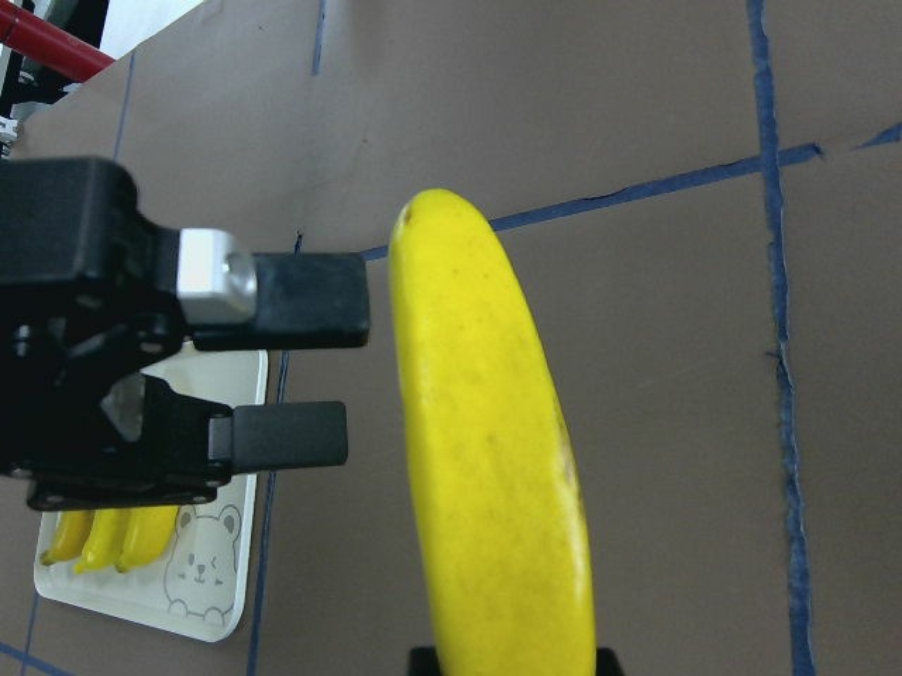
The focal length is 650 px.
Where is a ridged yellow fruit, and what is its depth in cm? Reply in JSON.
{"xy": [489, 458], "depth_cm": 11.9}
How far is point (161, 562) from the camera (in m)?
0.62
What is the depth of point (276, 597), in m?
0.52
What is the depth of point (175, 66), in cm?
83.1
